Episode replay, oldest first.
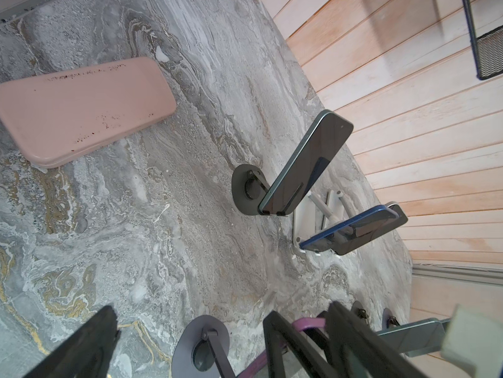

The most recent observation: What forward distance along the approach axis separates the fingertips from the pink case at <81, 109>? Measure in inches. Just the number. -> 6.3
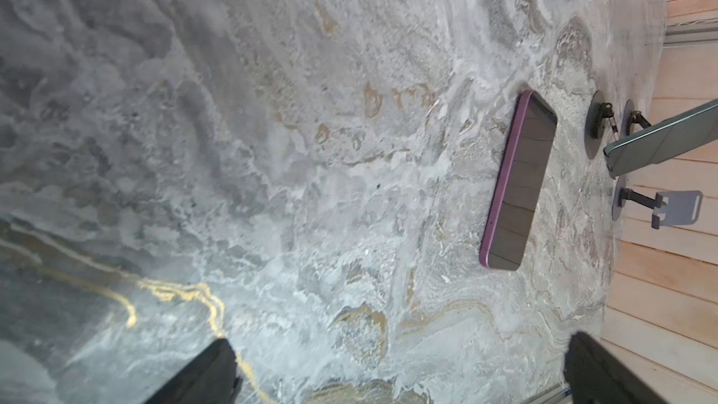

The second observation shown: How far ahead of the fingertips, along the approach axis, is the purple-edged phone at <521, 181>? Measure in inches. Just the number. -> 7.6
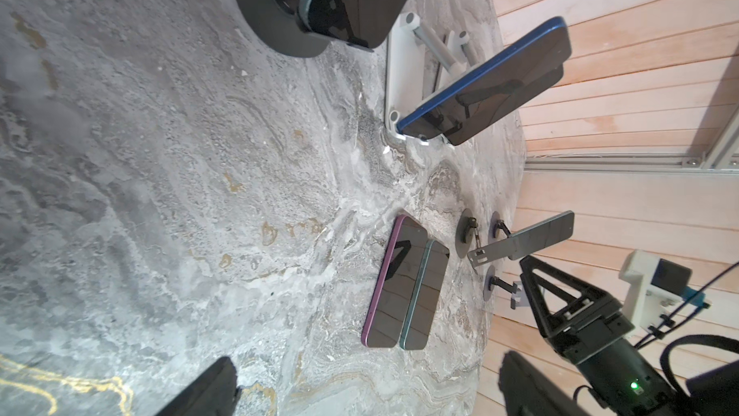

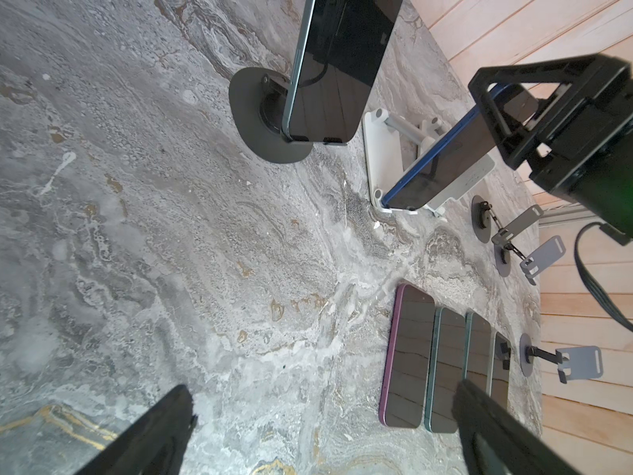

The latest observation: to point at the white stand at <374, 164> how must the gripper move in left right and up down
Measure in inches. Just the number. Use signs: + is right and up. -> [+2.5, +1.0]
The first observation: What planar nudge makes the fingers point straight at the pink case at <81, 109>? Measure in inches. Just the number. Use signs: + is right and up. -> [-5.3, +2.5]
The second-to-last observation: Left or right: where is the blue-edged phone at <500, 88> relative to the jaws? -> right
